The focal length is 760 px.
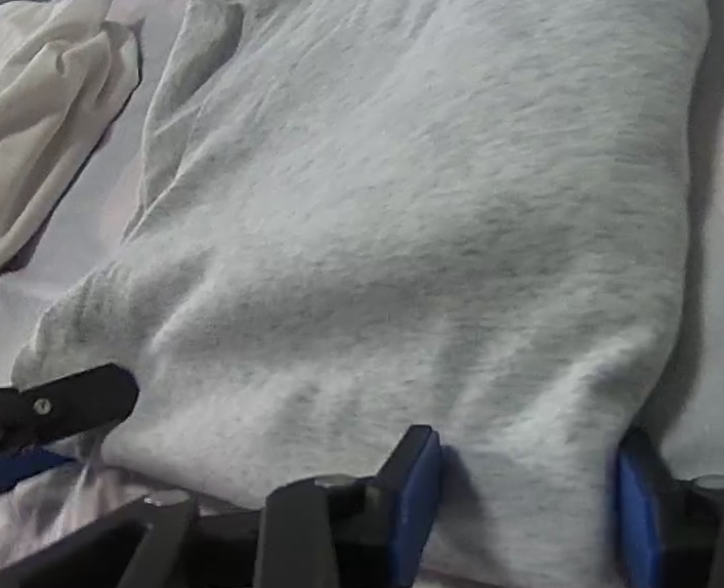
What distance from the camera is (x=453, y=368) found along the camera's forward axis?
146 millimetres

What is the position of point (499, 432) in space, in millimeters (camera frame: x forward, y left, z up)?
(131, -23, -24)

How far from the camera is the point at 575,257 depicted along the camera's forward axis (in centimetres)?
14.9

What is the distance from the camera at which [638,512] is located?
95mm

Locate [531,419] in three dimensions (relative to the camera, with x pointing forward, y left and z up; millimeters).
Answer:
(128, -29, -22)

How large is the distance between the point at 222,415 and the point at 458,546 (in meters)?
0.076

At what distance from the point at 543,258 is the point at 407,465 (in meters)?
0.059

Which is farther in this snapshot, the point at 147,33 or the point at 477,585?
the point at 147,33

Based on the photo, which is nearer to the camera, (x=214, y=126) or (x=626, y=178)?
(x=626, y=178)

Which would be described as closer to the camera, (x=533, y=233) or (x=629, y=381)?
(x=629, y=381)

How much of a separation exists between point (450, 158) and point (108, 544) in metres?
0.120

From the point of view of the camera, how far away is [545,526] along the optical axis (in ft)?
0.389

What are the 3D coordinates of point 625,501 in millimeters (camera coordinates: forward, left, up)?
(106, -38, -31)

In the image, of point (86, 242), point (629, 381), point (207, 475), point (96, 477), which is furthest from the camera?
point (86, 242)

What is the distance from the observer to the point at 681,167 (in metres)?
0.154

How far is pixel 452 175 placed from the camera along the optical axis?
0.558 feet

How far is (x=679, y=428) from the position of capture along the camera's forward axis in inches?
5.37

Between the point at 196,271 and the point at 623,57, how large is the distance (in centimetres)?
12.8

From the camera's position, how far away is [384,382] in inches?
6.07

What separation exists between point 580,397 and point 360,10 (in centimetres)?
17.8

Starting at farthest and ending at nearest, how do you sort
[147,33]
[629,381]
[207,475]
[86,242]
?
[147,33] → [86,242] → [207,475] → [629,381]

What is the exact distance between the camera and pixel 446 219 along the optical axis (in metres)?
0.164

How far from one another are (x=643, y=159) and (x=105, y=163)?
32.3 cm
